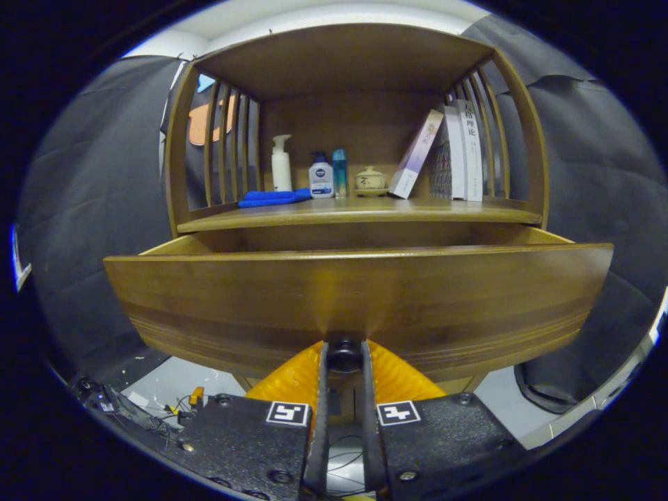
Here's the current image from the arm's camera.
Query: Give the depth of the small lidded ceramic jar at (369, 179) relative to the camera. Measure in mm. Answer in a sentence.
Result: The z-distance from the camera to the small lidded ceramic jar at (369, 179) is 471 mm.
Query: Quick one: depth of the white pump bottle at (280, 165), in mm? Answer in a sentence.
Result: Seen from the camera, the white pump bottle at (280, 165) lies at a depth of 485 mm.
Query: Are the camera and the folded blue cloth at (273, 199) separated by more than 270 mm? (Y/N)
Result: Y
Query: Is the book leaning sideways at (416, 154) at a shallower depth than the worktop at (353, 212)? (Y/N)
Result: N
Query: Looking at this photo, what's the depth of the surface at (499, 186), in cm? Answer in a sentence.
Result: The z-distance from the camera to the surface at (499, 186) is 32.1 cm.
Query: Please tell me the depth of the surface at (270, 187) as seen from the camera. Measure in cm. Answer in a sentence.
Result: The range from the camera to the surface at (270, 187) is 58.0 cm.
